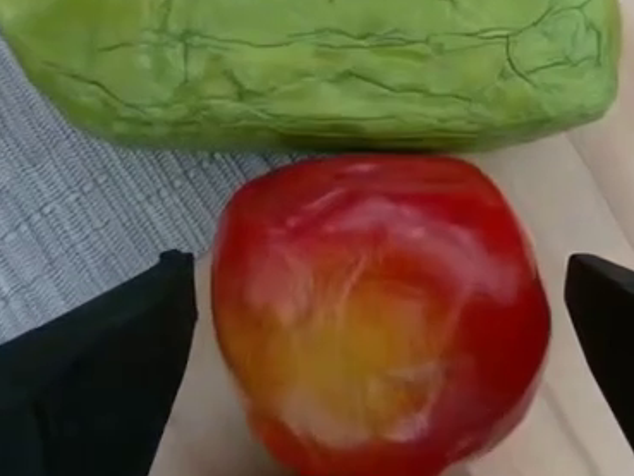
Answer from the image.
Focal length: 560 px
[request] Left/right offset of the wrinkled green vegetable with respect to the end effector (millimetres)? Spell it out.
[reply] Left sixteen millimetres
[request] Left/right offset of the red-yellow apple with respect to the end effector (millimetres)? Spell it out.
[reply] Left five millimetres
[request] Measured only along the gripper's pointing direction, how far away from the fingertips is the wrinkled green vegetable (millimetres)? Spell it out.
[reply] Nine millimetres
